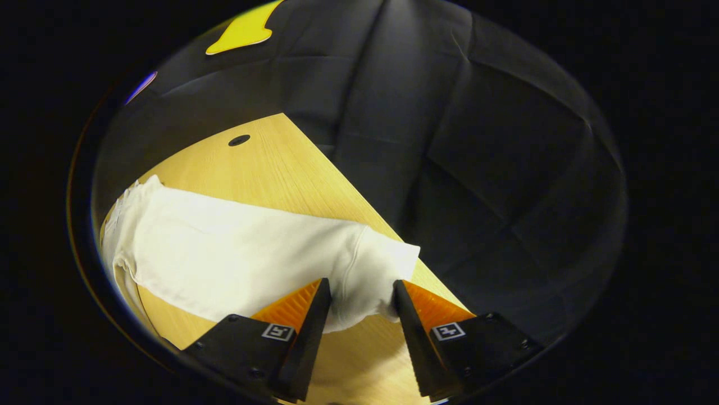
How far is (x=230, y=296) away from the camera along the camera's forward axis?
12.2 centimetres

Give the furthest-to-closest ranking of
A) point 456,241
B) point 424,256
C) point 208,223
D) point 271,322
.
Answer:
point 424,256, point 456,241, point 208,223, point 271,322

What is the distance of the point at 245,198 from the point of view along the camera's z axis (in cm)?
20.9

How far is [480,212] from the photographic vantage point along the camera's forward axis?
0.403m

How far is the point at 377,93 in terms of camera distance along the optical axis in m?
0.375

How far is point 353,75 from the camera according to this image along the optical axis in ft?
1.227

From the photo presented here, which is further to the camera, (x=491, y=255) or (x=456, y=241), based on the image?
(x=456, y=241)

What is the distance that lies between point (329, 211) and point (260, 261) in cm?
10.1

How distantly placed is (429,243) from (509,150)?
1.475 ft

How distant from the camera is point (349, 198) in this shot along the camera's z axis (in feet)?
0.739

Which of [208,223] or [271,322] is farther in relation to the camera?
[208,223]

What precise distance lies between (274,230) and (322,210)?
0.061 metres

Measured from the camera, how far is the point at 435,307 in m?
0.086

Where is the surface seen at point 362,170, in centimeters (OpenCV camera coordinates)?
(0.4, -13.5, 57.8)

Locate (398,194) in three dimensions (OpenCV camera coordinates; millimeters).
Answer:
(132, -50, 617)

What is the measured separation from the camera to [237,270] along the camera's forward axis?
0.141m

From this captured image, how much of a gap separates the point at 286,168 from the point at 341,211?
0.128 meters

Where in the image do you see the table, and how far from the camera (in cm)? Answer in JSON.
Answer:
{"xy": [281, 169], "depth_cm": 25.5}
